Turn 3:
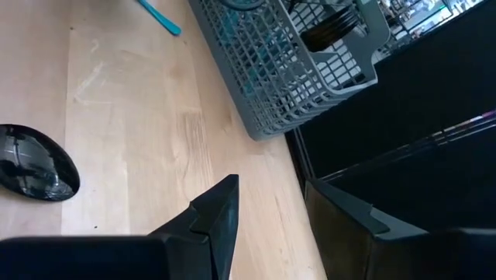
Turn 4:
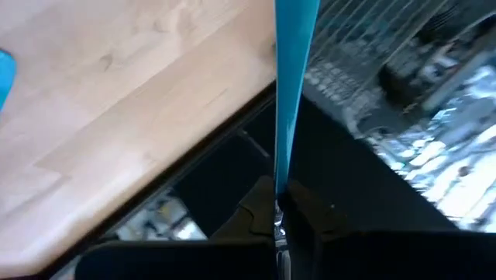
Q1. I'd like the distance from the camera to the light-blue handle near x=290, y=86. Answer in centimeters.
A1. ~7.6 cm.

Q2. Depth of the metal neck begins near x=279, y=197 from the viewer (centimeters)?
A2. ~8.7 cm.

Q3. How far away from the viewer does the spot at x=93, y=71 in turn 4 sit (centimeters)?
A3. ~19.9 cm.

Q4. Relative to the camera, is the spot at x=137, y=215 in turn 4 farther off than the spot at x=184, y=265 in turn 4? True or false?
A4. True.

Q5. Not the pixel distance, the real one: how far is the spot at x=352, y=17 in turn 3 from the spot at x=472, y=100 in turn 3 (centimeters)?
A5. ~103.2 cm.

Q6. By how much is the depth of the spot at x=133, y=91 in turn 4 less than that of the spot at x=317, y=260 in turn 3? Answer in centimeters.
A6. 10.6 cm.

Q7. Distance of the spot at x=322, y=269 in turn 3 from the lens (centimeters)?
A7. ~34.3 cm.

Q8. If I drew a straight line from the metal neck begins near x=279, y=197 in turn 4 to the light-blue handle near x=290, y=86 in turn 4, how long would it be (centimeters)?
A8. ~3.8 cm.

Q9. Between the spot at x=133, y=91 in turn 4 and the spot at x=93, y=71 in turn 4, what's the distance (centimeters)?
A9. ~4.3 cm.

